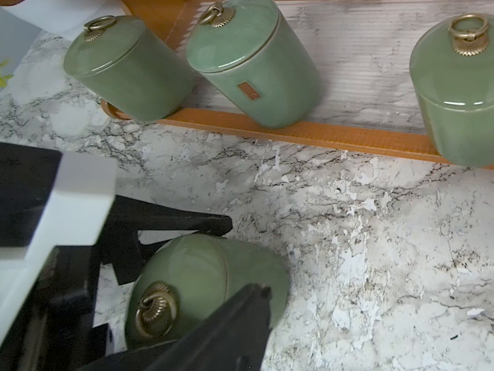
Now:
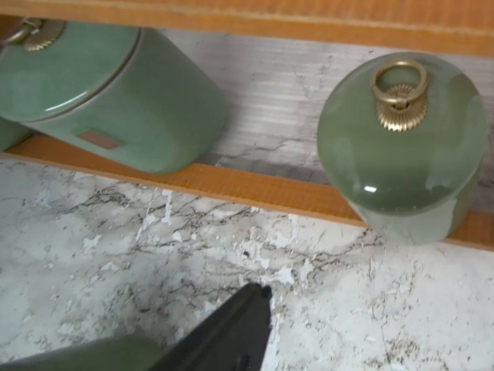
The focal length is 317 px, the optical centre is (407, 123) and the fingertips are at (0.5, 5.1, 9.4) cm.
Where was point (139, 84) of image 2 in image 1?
[274, 54]
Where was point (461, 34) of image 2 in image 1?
out of view
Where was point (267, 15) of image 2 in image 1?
out of view
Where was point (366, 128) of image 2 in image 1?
[444, 58]
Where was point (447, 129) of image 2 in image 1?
out of view
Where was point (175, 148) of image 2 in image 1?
[289, 106]
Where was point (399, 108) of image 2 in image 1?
[469, 40]
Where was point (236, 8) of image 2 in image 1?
out of view
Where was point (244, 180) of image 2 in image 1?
[338, 130]
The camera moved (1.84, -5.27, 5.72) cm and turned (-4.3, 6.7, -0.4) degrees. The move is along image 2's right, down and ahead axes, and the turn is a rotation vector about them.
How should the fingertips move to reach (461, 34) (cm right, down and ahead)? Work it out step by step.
Same point in image 1: out of view, so can't triangulate
Depth ≈ 7.9 cm
Right of the camera = (x − centre x) × depth / focal length = (461 − 407) × 7.9 / 317 = 1.3 cm
Down from the camera = (y − centre y) × depth / focal length = (34 − 123) × 7.9 / 317 = -2.2 cm
Offset = (right, down, depth) − fingertips = (1.3, -2.2, 7.9) − (0.5, 5.1, 9.4) = (0.8, -7.3, -1.5) cm
Between the fingers? no
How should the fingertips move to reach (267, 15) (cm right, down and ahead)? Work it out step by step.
Same point in image 1: out of view, so can't triangulate
Depth ≈ 8.9 cm
Right of the camera ≈ -4.0 cm
Down from the camera ≈ -2.8 cm
Offset = (right, down, depth) − fingertips = (-4.0, -2.8, 8.9) − (0.5, 5.1, 9.4) = (-4.5, -7.9, -0.5) cm
Between the fingers? no
